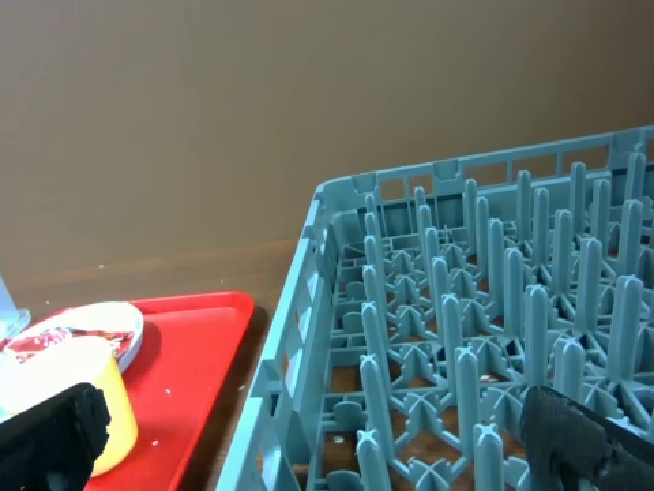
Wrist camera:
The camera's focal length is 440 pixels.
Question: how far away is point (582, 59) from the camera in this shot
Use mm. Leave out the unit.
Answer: 511

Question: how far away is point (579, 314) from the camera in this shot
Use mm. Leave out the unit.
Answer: 347

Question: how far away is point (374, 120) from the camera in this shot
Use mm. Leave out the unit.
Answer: 565

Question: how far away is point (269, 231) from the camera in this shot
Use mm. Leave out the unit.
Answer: 649

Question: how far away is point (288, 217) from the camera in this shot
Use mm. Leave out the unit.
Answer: 637

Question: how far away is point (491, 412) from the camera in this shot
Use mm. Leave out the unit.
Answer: 295

